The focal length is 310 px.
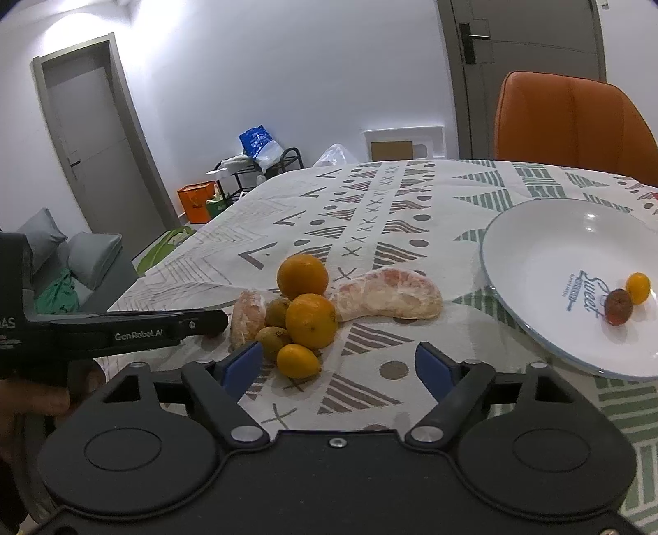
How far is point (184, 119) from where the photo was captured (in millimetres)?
2017

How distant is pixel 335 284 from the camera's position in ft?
0.89

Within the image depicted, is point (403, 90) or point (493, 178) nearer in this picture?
point (493, 178)

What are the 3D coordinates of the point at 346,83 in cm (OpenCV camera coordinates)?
(4.8, -106.8, 150.5)

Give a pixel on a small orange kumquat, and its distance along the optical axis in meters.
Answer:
[298, 361], 0.190 meters

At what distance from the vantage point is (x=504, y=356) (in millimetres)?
170

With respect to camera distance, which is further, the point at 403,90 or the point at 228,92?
the point at 228,92

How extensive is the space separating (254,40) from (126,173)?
154.8 centimetres

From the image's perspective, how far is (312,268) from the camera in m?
0.24

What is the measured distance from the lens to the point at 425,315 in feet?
0.69

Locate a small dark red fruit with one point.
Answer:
(618, 307)

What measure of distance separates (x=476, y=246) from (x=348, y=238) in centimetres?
12.7

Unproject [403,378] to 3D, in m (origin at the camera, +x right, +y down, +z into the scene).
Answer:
(0.041, 0.066, 0.180)

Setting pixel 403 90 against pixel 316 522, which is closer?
pixel 316 522

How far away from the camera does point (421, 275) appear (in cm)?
23.0

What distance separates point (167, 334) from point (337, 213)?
266mm

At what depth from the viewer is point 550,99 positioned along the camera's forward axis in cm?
49.6

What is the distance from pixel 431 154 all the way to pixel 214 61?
5.203 feet

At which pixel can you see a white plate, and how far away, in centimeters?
[535, 247], 22.8 centimeters

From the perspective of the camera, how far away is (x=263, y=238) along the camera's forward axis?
366 mm
